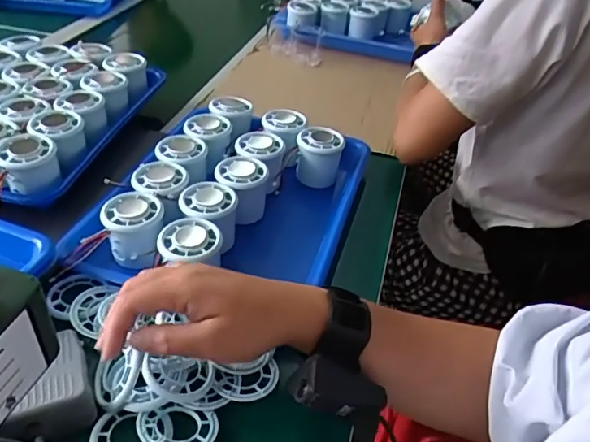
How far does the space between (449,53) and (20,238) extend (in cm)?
48.6

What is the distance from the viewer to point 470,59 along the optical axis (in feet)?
1.939

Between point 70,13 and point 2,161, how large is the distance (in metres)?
0.647

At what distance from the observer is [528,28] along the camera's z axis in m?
0.576

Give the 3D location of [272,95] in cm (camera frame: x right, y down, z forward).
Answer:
(-4.5, -25.0, 102.1)

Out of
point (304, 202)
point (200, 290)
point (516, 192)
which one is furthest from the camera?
point (516, 192)

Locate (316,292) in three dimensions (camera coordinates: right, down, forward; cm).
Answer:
(1.6, 5.3, 37.8)

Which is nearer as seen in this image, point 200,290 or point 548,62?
point 200,290

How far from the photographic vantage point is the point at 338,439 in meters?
0.398

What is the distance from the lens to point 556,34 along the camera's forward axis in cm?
57.2

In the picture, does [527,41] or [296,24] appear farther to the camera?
[296,24]

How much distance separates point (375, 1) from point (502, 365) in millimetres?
1037

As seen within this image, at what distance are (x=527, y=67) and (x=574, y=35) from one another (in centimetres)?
5.7

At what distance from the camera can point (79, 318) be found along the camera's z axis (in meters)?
0.438

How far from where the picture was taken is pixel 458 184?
780mm

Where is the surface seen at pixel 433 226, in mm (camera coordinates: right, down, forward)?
(234, 9, 863)

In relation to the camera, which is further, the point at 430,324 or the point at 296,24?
the point at 296,24

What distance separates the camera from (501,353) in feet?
1.225

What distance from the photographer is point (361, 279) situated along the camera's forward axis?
72.5cm

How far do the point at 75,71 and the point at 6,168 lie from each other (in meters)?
0.214

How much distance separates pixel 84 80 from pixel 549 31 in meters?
0.554

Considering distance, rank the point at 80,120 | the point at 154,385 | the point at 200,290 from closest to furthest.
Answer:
1. the point at 200,290
2. the point at 154,385
3. the point at 80,120

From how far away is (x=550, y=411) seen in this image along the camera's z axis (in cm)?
32.6
